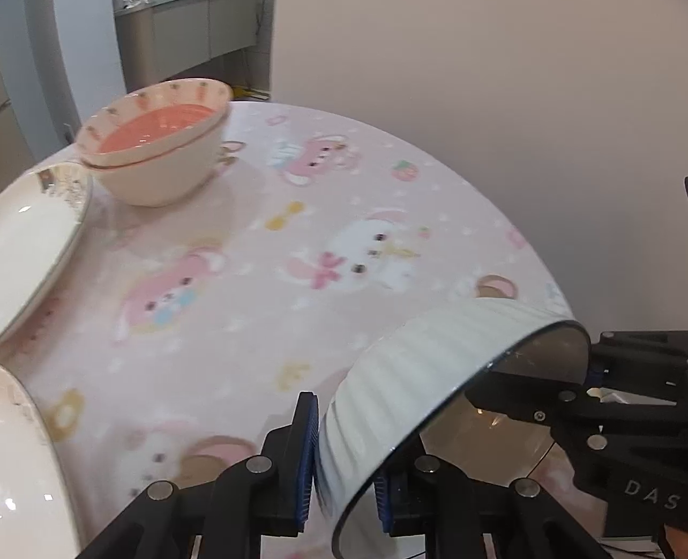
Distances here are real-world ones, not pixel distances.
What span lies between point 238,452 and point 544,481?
0.582 feet

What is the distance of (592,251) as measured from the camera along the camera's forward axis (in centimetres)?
39.4

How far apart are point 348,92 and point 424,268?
1.162ft

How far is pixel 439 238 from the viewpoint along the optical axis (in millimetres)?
241

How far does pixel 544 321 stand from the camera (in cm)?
7.9

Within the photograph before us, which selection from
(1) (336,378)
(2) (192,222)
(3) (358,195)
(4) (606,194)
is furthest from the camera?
(4) (606,194)

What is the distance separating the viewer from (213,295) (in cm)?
18.8

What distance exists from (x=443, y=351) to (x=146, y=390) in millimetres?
156

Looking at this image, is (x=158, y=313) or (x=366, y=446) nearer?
(x=366, y=446)

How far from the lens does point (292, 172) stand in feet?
0.87

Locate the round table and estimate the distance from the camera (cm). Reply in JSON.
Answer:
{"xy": [246, 287], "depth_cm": 19.4}

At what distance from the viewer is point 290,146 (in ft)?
0.95

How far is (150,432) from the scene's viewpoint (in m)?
0.14

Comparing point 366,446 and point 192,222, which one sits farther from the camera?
point 192,222

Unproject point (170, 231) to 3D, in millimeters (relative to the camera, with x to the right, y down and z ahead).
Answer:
(-125, -38, 214)

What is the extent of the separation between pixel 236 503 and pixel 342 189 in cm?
23.6

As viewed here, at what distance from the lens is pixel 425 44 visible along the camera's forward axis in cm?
33.3

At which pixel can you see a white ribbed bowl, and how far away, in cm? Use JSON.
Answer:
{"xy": [428, 378], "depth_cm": 7.1}

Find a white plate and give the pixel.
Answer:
(10, 260)

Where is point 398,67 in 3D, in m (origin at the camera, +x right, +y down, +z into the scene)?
(0.073, -0.289, 0.375)
